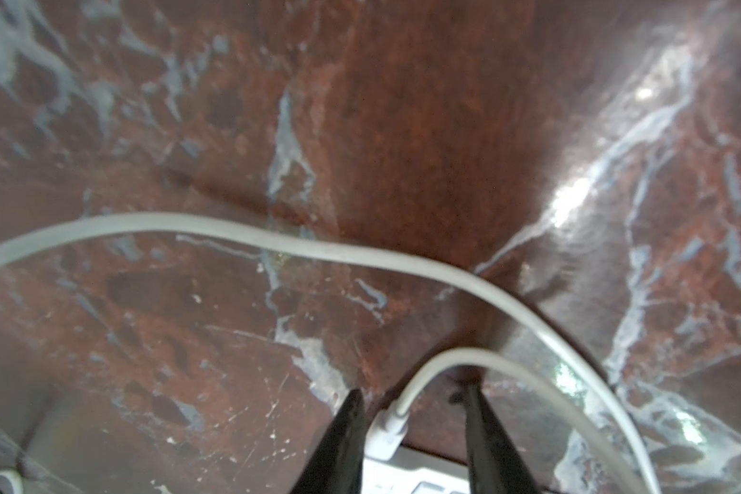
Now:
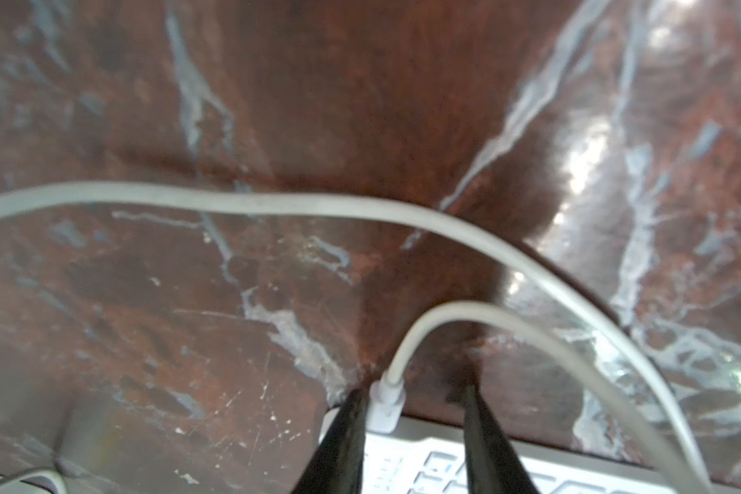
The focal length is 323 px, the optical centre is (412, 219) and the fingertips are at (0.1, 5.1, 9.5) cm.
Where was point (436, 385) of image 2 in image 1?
[438, 419]
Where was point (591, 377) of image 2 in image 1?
[577, 424]
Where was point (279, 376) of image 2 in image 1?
[291, 397]
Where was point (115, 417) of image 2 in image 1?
[106, 421]
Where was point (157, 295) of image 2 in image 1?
[194, 311]
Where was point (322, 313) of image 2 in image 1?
[349, 344]
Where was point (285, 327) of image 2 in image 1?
[310, 353]
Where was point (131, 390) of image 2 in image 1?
[134, 396]
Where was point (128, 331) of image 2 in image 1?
[152, 340]
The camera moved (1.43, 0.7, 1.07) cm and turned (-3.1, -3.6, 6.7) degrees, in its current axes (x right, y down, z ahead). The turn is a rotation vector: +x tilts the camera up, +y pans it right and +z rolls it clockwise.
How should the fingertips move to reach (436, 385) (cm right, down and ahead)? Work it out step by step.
Match in image 1: (438, 419)
Lens distortion: small
Without the rotation = (438, 419) rotated by (3.1, 3.6, -6.7) degrees = (479, 392)
Shift in x = 479 - 436 = 43 px
Pixels from centre = 479 - 412 = 67 px
Depth = (focal length · move right - pixels from centre · move ahead) / shift = (323 · 1.43 - 67 · 1.07) / 43 = (461.89 - 71.69) / 43 = 390.2 / 43 = 9.1 cm
Right of the camera ≈ 0.7 cm
Down from the camera ≈ 4.3 cm
Offset = (right, down, depth) - fingertips = (0.7, 4.3, 9.1) - (0.1, 5.1, 9.5) = (0.6, -0.8, -0.4) cm
Between the fingers? yes
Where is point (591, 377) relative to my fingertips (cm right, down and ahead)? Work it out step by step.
Match in image 1: (577, 424)
Lens distortion: small
Without the rotation = (577, 424) rotated by (3.1, 3.6, -6.7) degrees = (620, 386)
Shift in x = 620 - 591 = 29 px
Pixels from centre = 620 - 412 = 208 px
Depth = (focal length · move right - pixels from centre · move ahead) / shift = (323 · 1.43 - 208 · 1.07) / 29 = (461.89 - 222.56) / 29 = 239.33 / 29 = 8.3 cm
Right of the camera ≈ 4.6 cm
Down from the camera ≈ 3.8 cm
Offset = (right, down, depth) - fingertips = (4.6, 3.8, 8.3) - (0.1, 5.1, 9.5) = (4.5, -1.3, -1.2) cm
Between the fingers? maybe
